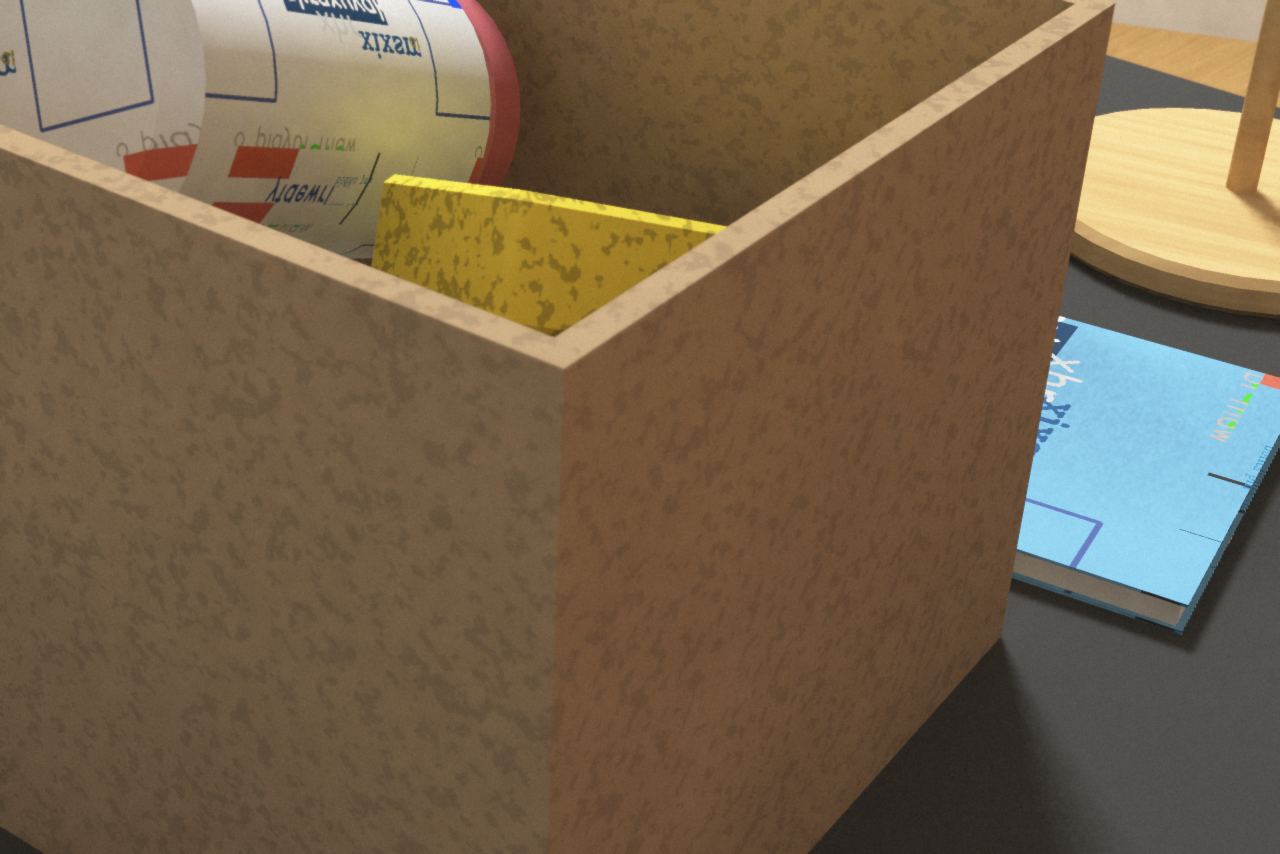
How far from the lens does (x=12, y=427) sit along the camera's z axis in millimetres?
374

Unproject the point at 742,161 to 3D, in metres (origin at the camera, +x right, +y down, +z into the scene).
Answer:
(0.025, -0.065, 0.496)

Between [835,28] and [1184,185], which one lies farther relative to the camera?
[1184,185]

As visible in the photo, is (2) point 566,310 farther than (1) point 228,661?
Yes

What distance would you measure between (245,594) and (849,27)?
0.20 metres

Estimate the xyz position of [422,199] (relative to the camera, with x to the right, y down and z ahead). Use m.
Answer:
(-0.045, -0.047, 0.417)

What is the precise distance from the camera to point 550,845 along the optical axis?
33.6 cm

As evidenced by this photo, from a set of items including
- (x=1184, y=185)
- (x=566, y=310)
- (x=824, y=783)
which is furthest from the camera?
(x=1184, y=185)

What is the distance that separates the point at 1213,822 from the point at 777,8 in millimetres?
214

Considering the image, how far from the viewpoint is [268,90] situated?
15.90 inches

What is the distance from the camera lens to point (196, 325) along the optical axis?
13.01 inches

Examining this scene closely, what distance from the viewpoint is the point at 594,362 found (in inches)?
11.56

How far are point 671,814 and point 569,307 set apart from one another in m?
0.10

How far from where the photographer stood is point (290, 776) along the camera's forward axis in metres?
0.37

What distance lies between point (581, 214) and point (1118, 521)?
0.22 meters

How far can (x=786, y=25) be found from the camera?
472 millimetres

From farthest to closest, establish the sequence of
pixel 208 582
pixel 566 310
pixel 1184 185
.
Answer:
pixel 1184 185 > pixel 566 310 > pixel 208 582

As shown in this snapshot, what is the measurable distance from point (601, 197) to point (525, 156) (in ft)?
0.08

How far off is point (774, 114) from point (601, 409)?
7.94 inches

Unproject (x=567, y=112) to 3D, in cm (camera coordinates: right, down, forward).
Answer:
(-1.9, -8.1, 52.1)

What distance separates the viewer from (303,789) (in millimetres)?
369

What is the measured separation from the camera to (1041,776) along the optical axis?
0.47 meters
